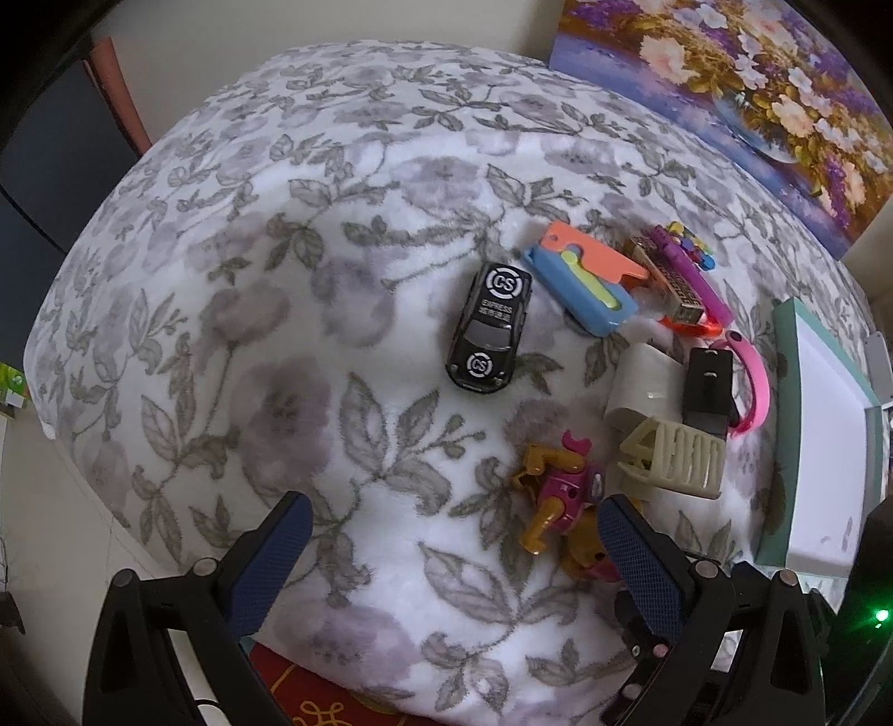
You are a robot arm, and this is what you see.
> What's the z-distance of the black toy car from the camera? Roughly is fine. Write numbers in words.
six inches
> What's the z-distance of the purple tube from the camera? Roughly is fine. Write numbers in words.
seven inches
> What's the z-distance of the flowered blanket at pixel 243,331 from the camera? Roughly is fine. Write numbers in words.
seven inches
> I'd like to know the width of the black toy car. Roughly is fine. Write numbers in words.
one inch
